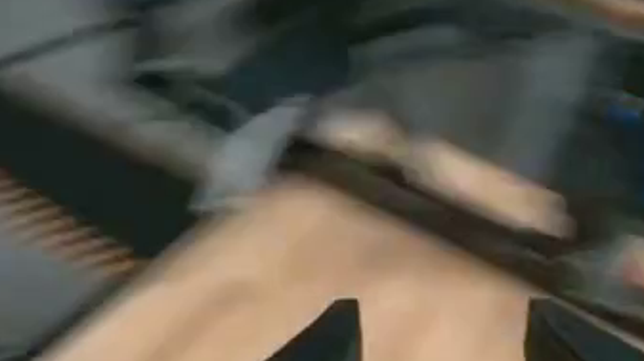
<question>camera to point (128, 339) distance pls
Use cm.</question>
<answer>58.0 cm.</answer>
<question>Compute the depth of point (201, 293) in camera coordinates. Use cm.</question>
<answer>Close to 63.7 cm.</answer>
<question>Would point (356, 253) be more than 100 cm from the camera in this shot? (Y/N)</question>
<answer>N.</answer>
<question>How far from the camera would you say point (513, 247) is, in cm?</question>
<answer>Depth: 72.7 cm.</answer>
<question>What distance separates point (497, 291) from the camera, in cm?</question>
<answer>Roughly 68.9 cm from the viewpoint.</answer>
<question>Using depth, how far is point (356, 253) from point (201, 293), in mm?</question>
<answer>Best guess: 178 mm.</answer>
